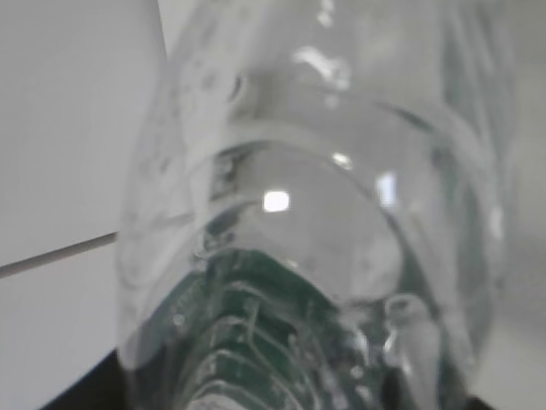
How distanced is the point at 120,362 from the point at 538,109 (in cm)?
17.0

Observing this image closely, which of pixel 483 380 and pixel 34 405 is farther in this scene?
pixel 34 405

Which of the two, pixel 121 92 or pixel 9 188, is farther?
pixel 121 92

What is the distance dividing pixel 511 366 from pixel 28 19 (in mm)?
346

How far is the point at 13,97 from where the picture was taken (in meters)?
0.320

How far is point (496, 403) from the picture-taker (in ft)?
0.761

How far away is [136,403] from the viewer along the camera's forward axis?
80 mm

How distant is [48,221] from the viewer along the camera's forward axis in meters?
0.344

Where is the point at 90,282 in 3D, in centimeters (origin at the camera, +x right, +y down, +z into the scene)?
(-14.0, 5.9, 37.3)

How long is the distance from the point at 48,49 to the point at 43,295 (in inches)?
6.84

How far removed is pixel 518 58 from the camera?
0.604 feet

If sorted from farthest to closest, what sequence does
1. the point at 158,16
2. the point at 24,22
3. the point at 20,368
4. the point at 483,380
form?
the point at 158,16 > the point at 20,368 > the point at 24,22 > the point at 483,380

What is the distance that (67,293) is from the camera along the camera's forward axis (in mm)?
363

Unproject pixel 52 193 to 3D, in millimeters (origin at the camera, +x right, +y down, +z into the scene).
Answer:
(-156, -8, 343)

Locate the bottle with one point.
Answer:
(311,245)

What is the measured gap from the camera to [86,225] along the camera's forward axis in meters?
0.362

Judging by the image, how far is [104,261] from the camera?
1.234ft

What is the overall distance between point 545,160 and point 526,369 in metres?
0.092
